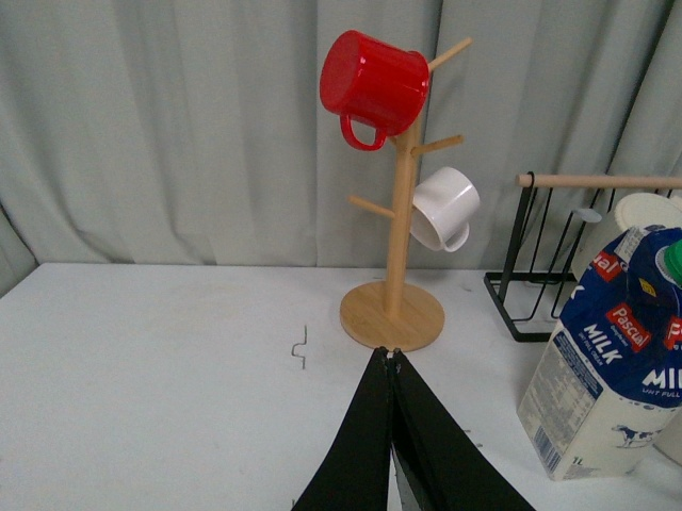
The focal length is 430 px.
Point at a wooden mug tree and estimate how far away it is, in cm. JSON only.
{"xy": [389, 313], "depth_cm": 50.9}
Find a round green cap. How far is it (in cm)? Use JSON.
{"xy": [674, 252], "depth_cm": 26.1}
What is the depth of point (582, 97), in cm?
47.6
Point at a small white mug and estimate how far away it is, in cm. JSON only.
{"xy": [445, 201], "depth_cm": 44.8}
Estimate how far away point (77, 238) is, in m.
0.58
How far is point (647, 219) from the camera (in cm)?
41.9
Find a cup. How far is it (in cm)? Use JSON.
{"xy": [373, 80], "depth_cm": 33.2}
